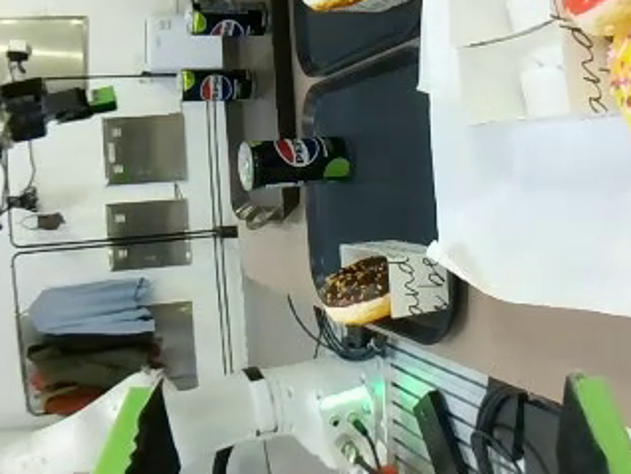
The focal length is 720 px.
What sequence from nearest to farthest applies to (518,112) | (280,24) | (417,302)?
1. (518,112)
2. (417,302)
3. (280,24)

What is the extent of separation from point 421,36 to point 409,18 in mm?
79

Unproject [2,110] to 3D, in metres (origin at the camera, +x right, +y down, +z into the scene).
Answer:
(-0.418, -0.165, 0.895)

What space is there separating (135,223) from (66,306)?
49.5 cm

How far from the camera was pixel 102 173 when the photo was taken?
319.2 centimetres

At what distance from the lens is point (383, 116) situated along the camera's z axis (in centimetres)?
64.6

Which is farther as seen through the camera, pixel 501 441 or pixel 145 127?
pixel 145 127

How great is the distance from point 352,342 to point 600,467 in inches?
36.20

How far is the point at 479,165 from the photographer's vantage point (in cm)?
48.3

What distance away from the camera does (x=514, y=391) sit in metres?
0.692

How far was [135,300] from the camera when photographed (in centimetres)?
320.0

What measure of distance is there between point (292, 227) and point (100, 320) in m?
2.492

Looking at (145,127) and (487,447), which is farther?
(145,127)

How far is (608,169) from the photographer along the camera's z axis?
0.382 metres

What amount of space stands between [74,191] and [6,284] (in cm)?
53.3

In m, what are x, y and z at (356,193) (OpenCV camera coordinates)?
(0.040, -0.043, 0.712)

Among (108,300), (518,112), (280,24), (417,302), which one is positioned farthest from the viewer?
(108,300)

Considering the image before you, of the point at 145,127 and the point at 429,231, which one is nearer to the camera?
the point at 429,231

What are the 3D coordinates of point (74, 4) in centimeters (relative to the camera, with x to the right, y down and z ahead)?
(-113.8, -107.6, 315.1)

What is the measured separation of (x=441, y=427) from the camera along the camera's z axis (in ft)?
2.749

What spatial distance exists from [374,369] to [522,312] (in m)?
0.536

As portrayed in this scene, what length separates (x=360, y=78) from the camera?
0.680 meters

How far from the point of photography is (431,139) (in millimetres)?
530
